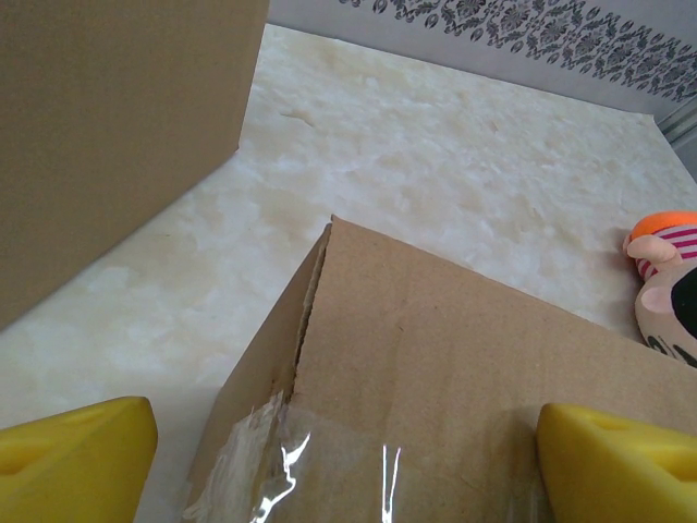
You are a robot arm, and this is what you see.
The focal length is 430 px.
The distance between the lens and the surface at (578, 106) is 56.7 cm.
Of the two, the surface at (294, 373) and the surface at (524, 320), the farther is the surface at (524, 320).
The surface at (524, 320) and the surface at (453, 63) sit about 45.2 cm from each other.
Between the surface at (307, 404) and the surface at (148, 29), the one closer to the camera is the surface at (307, 404).
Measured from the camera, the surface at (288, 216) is 29.5 cm away.
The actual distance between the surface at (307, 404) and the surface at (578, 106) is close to 63.3 cm.
